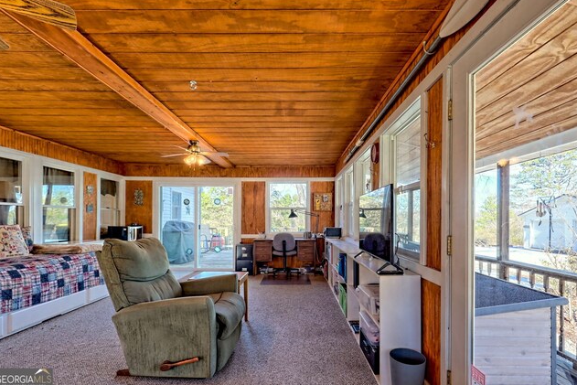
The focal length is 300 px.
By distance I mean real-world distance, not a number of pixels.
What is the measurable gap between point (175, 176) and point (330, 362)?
5.24 meters

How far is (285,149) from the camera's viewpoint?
16.3 feet

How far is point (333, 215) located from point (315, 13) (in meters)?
5.16

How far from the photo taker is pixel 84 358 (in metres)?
2.51

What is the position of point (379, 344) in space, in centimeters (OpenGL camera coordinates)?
(60, -100, -200)

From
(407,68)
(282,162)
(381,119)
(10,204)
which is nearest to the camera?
(407,68)

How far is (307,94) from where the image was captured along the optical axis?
270 cm

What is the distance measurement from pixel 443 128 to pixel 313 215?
489cm

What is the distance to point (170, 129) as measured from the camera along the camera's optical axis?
11.3ft

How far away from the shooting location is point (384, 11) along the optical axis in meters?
1.60

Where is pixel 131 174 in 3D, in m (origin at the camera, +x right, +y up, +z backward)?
(-3.40, 0.39, -6.51)

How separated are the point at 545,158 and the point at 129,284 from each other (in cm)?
255

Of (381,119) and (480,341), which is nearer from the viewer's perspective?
(480,341)

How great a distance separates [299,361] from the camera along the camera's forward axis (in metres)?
2.48

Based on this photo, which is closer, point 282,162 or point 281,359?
point 281,359

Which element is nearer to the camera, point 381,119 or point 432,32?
point 432,32

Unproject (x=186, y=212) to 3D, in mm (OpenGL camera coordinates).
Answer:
(-2228, -438, -6560)

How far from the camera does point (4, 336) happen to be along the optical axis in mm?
2900

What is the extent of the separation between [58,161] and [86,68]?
138 inches

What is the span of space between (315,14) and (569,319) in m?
1.72

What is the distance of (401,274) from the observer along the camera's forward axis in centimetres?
198

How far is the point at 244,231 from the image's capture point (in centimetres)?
651

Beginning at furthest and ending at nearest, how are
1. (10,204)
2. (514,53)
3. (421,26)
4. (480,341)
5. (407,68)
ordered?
1. (10,204)
2. (407,68)
3. (421,26)
4. (480,341)
5. (514,53)
